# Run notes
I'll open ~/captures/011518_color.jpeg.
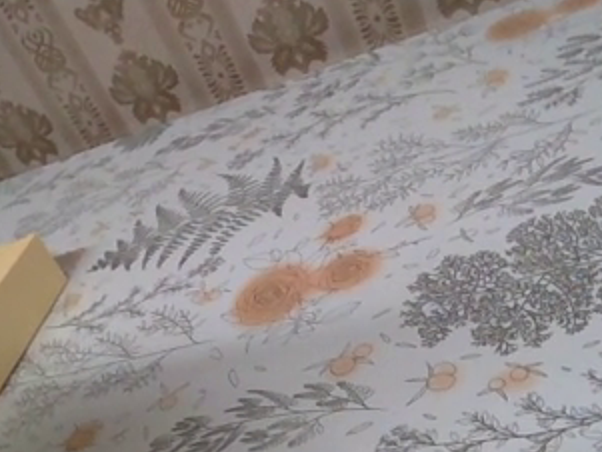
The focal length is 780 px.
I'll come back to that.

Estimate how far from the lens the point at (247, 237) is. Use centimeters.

46.4cm from the camera.

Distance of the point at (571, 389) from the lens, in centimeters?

That's 28.3cm.

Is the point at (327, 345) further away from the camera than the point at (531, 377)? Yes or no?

Yes

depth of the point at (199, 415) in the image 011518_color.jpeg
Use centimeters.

Its depth is about 35.3cm.

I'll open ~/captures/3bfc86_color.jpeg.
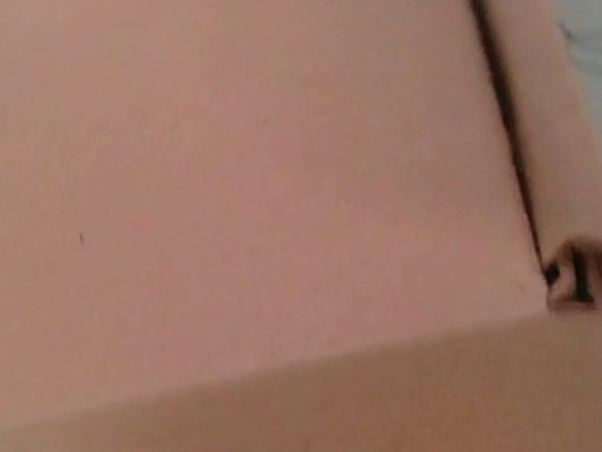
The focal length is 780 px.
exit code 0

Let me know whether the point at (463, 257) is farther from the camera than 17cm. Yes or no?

No

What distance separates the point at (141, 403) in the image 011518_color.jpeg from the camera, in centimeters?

Estimated at 37.8cm.

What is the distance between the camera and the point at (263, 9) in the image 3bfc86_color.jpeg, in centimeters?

Close to 10.1cm.

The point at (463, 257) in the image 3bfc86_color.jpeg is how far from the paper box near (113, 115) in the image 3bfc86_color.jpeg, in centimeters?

roughly 4.9cm

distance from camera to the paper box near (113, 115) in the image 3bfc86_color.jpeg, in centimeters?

Estimated at 10.0cm.

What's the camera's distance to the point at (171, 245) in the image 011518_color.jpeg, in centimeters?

Around 49.4cm.

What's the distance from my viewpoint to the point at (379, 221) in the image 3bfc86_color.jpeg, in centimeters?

About 8.2cm.

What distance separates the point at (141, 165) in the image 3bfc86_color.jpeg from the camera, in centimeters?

The depth is 9.5cm.

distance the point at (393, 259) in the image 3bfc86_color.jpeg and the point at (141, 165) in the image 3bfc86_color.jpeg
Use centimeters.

Looks like 3.4cm.

